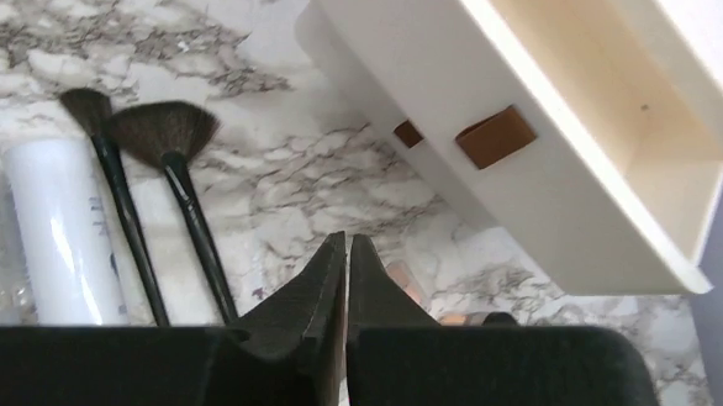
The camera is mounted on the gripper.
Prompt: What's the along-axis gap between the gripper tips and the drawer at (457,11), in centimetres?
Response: 10.9 centimetres

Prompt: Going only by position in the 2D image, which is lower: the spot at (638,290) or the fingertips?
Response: the spot at (638,290)

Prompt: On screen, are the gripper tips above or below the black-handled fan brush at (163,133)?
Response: below

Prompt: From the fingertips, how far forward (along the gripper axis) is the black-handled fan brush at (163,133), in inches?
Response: 6.4 inches

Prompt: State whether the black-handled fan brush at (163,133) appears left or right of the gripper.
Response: left

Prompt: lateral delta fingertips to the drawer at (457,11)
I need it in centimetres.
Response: 4.4 centimetres right

